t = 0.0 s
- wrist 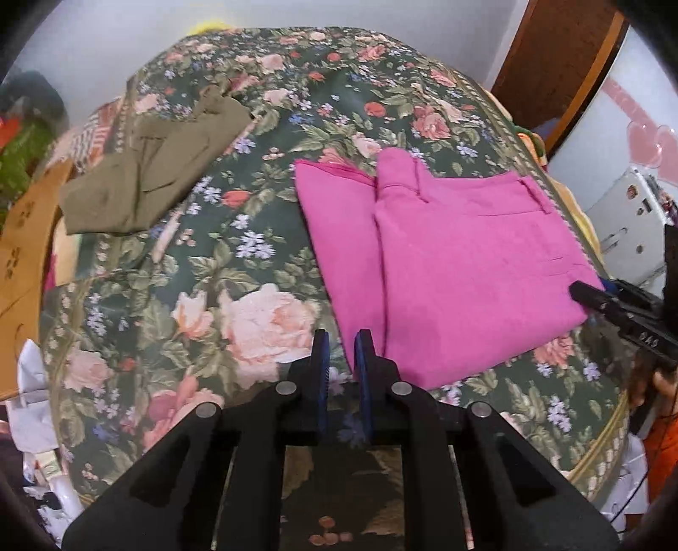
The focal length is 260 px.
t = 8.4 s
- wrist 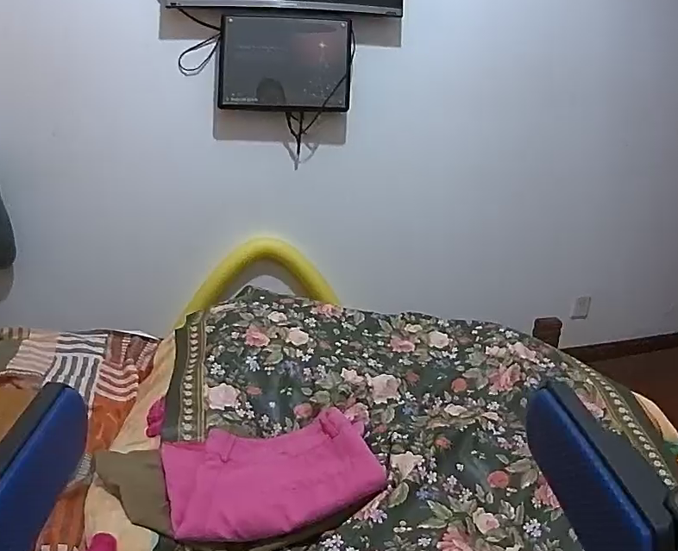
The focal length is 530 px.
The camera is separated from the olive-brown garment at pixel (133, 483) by 58.1 cm.
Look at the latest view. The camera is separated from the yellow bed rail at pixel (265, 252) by 168.3 cm.
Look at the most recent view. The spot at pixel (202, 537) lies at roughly 52.9 cm from the camera.
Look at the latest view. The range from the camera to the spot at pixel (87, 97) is 146.4 cm.
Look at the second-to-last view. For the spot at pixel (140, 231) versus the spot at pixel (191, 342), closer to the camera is the spot at pixel (191, 342).
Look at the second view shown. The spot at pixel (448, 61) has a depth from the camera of 163.9 cm.
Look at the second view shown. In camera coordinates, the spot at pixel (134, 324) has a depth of 170.5 cm.
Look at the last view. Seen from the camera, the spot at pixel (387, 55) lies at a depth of 159.9 cm.
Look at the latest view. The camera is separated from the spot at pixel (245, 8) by 142.9 cm.
